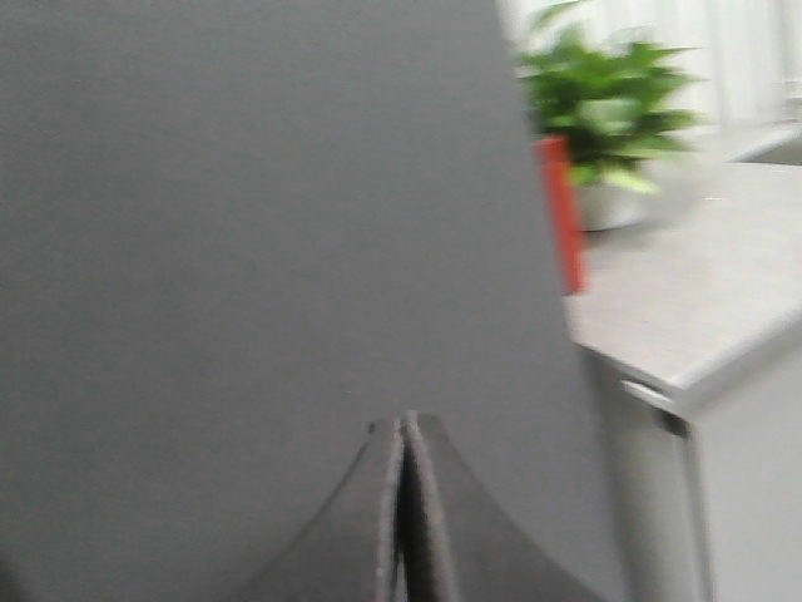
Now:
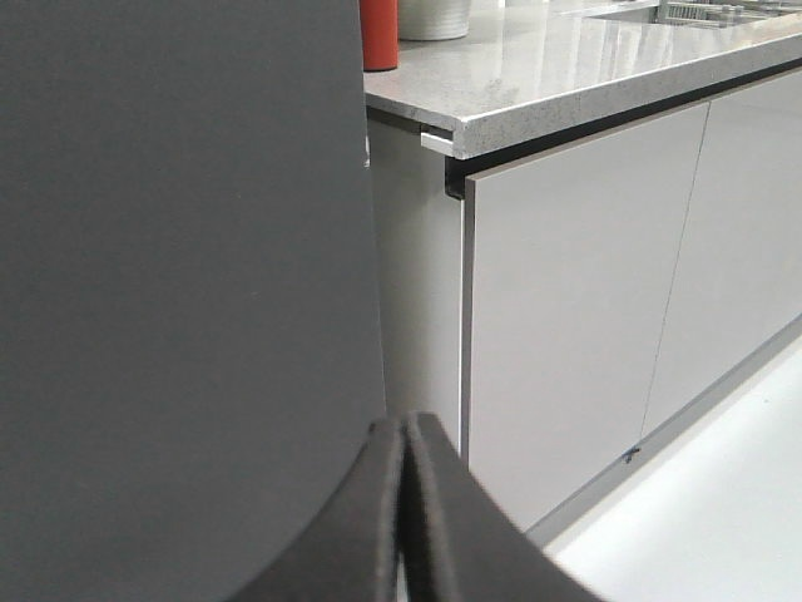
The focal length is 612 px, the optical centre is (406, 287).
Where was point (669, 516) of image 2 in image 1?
out of view
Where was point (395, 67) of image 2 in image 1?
[584, 289]
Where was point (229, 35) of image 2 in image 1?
[475, 400]
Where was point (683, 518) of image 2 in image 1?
out of view
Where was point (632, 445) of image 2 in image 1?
out of view
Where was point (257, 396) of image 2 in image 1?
out of view
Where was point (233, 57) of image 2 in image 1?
[479, 414]
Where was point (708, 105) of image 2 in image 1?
out of view
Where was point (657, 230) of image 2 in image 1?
out of view
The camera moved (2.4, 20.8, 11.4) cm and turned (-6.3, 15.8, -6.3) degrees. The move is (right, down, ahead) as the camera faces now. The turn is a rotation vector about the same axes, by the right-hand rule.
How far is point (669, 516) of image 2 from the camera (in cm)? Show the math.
Same point in image 1: out of view, so can't triangulate
Estimated depth ≈ 107.9 cm
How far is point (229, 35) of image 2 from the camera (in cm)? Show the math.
Same point in image 1: (475, 400)
Lens distortion: small
With the camera's turn undone = (475, 400) rotated by (6.3, -15.8, 6.3) degrees = (296, 329)
Disparity in y = 329 − 35 = 294 px
Pixels from centre = 329 − 287 = 42 px
Depth = (focal length × move down − pixels from centre × move ahead) / disparity = (612 × 20.8 − 42 × 11.4) / 294 = (12729.6 − 478.8) / 294 = 12250.8 / 294 = 41.7 cm
